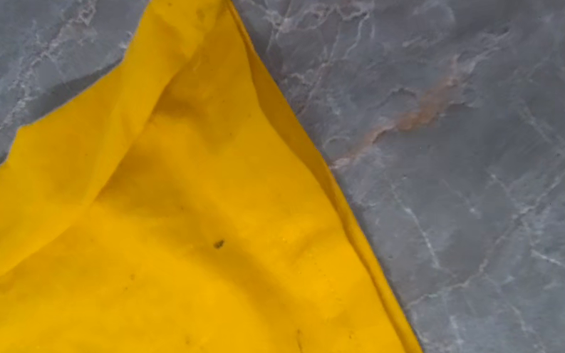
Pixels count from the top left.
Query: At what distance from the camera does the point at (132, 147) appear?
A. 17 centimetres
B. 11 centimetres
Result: A
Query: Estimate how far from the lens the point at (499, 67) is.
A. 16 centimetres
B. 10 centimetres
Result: A
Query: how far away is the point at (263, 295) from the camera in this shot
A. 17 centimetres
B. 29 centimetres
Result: A
